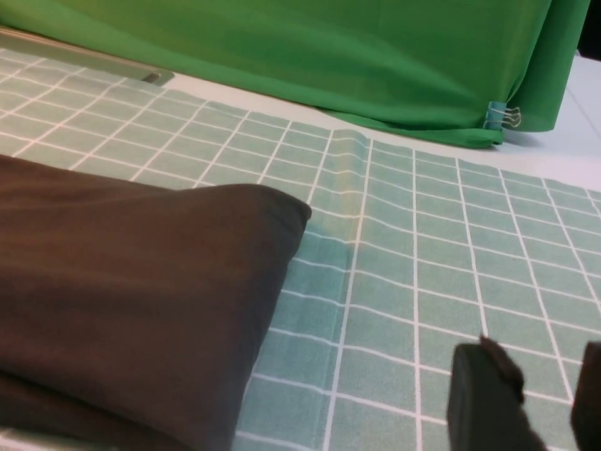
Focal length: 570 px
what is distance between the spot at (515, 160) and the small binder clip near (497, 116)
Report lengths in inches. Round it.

2 in

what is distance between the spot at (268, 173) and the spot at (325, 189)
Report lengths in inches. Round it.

2 in

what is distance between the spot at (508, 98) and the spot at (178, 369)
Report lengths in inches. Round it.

21 in

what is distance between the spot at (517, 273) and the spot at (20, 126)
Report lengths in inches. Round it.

17 in

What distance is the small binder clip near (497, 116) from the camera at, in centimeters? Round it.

65 cm

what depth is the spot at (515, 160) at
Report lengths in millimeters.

651 mm

